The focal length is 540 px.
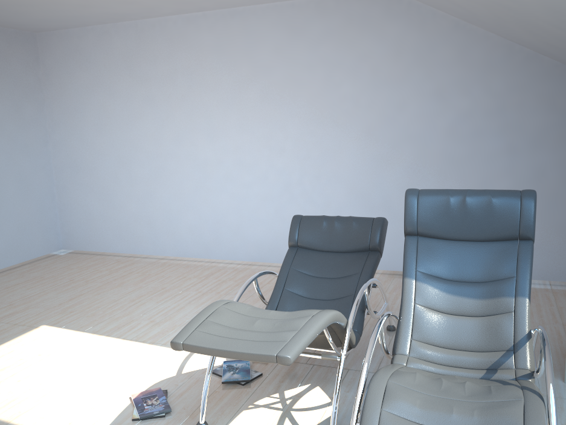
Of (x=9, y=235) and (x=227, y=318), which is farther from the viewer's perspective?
(x=9, y=235)

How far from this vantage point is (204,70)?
621cm

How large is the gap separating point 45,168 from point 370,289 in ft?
17.1

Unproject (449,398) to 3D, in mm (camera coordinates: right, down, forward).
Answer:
(707, 789, 2267)

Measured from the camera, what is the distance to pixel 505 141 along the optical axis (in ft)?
17.0

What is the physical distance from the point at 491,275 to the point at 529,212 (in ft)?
1.34

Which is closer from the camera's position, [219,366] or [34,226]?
[219,366]

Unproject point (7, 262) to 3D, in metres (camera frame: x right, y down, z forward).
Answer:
(-3.42, 0.61, 6.63)

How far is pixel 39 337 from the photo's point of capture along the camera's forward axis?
4.45 meters

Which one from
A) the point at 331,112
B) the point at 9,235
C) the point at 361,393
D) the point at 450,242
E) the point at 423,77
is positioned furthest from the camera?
the point at 9,235

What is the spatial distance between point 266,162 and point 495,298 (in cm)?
364

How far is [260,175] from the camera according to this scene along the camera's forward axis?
6.18 metres

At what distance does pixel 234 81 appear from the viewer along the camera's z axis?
610cm

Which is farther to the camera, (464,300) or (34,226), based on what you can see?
(34,226)

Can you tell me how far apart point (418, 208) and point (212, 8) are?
12.7 feet

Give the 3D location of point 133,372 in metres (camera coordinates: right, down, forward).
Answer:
(-1.05, 1.12, 3.76)

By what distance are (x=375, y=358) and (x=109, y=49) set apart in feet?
16.4

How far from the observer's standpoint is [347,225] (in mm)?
4043

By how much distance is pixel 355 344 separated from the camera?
330 centimetres

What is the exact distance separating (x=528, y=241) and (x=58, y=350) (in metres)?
3.46

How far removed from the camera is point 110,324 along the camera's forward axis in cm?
467

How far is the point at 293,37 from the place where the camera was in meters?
5.76

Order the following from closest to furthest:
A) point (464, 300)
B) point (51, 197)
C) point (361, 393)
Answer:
point (361, 393) → point (464, 300) → point (51, 197)
